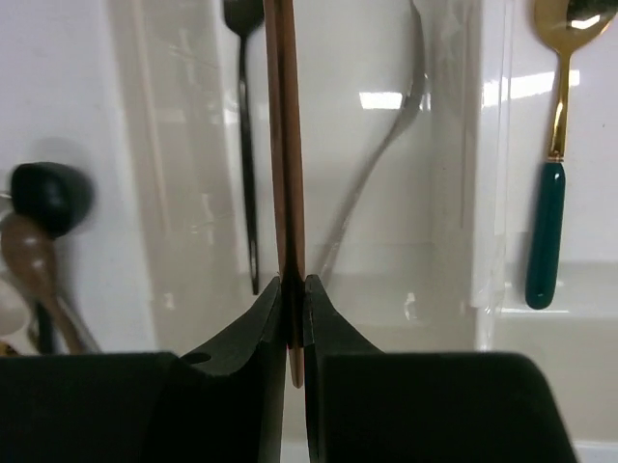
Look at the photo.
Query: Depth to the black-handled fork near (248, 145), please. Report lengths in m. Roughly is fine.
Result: 0.23 m.
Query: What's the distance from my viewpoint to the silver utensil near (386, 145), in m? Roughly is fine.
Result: 0.22 m.
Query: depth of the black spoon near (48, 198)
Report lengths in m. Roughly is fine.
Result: 0.24 m.
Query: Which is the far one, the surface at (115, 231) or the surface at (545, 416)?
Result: The surface at (115, 231).
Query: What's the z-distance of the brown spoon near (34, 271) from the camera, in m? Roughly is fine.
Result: 0.24 m.
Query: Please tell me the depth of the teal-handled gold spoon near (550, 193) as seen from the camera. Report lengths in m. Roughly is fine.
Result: 0.20 m.
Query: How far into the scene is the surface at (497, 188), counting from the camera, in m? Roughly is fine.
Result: 0.13 m.
